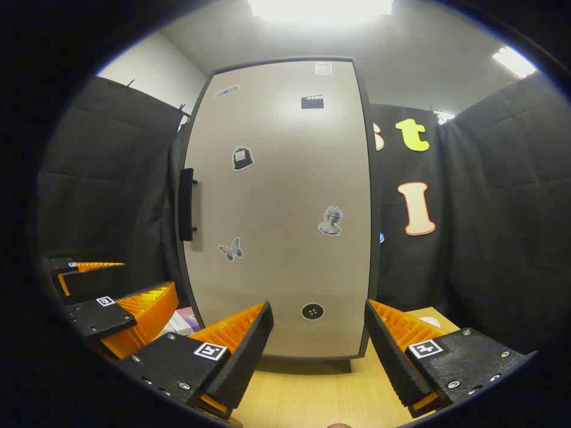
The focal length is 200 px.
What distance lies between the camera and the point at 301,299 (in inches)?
12.21

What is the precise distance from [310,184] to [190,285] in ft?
1.141

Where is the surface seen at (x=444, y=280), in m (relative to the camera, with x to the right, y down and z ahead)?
(0.741, 0.366, 0.612)

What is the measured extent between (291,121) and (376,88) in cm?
133.2

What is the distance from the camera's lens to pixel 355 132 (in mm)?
284

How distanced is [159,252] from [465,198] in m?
1.553

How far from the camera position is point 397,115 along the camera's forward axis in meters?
0.772

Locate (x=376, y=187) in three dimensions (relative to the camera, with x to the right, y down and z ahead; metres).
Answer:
(0.146, -0.050, 0.277)

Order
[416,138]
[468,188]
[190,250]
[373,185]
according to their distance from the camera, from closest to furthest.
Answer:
[373,185] < [190,250] < [468,188] < [416,138]

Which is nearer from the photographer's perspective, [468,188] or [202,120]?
[202,120]

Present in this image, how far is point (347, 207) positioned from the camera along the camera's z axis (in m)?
0.290

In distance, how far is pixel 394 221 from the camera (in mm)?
742

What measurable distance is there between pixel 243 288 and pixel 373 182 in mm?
318

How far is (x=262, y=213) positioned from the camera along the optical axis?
0.320 m

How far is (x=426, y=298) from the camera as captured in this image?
66.7cm

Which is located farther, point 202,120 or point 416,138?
point 416,138

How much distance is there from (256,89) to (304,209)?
0.323 m

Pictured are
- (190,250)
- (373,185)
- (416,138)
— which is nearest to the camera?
(373,185)

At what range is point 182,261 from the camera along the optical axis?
354 mm

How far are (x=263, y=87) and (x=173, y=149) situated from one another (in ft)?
3.428

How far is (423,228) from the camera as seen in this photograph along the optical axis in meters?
0.699

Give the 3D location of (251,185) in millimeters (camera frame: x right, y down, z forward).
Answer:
(-60, -55, 324)

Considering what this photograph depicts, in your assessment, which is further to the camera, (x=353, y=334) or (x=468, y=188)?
(x=468, y=188)
